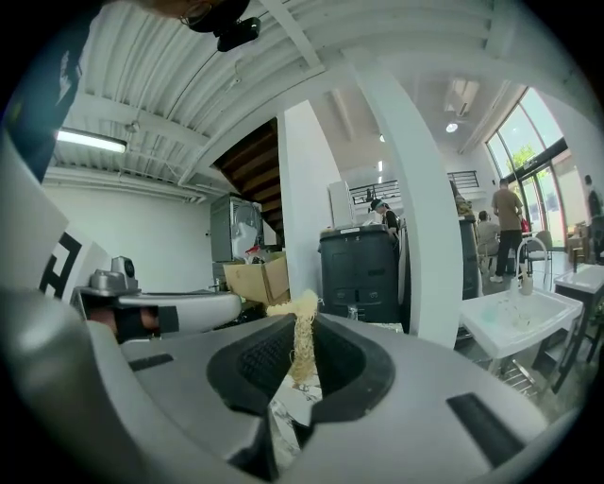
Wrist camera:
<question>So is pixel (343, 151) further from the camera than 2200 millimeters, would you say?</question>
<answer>yes</answer>
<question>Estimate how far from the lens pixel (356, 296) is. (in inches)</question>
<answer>It's 36.6 inches away.</answer>
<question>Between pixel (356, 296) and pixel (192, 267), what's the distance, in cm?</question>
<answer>Around 320.4 centimeters, point to point.</answer>
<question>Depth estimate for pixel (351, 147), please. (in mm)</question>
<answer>It's roughly 3922 millimeters from the lens.</answer>
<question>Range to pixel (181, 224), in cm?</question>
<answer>Maybe 248.8 centimeters.</answer>
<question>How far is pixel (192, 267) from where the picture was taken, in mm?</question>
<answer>About 2583 millimeters from the camera.</answer>
